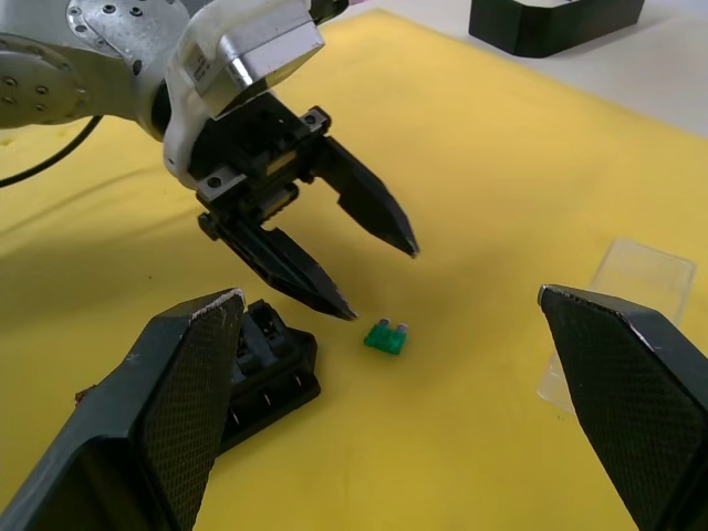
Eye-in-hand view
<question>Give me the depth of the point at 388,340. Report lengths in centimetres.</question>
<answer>Roughly 21.0 cm.</answer>
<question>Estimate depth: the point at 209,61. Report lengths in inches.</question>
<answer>Roughly 5.5 in from the viewpoint.</answer>
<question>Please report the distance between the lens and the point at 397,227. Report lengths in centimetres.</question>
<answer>Close to 21.2 cm.</answer>
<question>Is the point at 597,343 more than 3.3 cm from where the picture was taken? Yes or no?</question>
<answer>yes</answer>
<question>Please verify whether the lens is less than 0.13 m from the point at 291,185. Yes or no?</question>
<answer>no</answer>
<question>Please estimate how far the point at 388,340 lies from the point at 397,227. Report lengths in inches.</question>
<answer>It's about 2.1 in.</answer>
